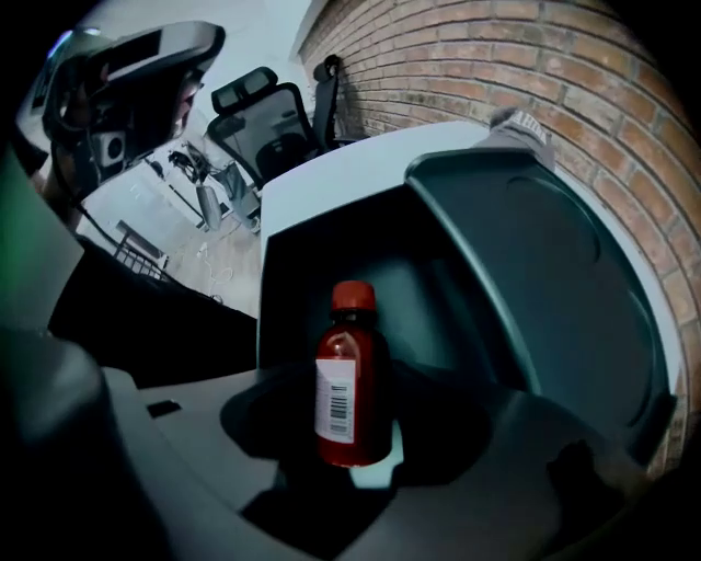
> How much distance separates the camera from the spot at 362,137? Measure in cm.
Approx. 62.2 centimeters
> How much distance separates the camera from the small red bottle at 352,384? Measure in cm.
Approx. 8.1 centimeters
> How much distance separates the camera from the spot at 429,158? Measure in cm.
Approx. 9.3 centimeters
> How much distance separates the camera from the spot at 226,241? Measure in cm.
Approx. 175.5 centimeters
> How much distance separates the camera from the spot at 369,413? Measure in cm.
Approx. 7.9 centimeters
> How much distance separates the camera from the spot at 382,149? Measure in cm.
Approx. 28.1 centimeters
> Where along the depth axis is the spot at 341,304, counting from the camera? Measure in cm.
Approx. 10.0 centimeters
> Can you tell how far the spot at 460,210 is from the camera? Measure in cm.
Approx. 8.7 centimeters
